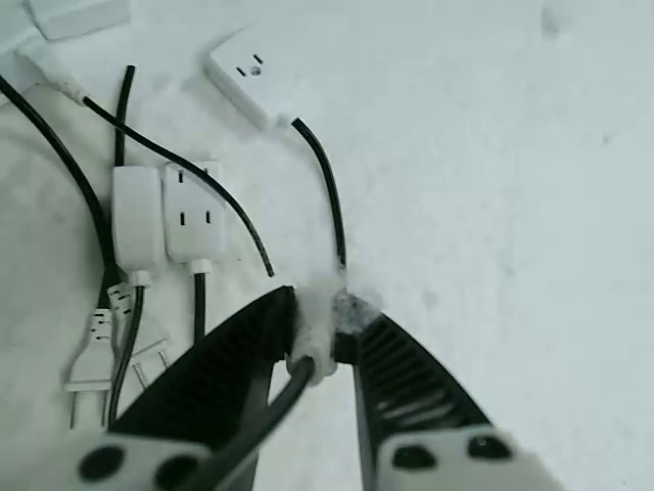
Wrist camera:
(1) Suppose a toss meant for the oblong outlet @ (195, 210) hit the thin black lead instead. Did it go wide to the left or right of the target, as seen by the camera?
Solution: right
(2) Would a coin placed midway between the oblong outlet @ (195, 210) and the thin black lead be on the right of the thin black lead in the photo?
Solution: no
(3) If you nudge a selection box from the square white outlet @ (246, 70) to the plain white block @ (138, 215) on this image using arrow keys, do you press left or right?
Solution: left
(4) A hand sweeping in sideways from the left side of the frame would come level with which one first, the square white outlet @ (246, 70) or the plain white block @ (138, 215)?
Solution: the plain white block
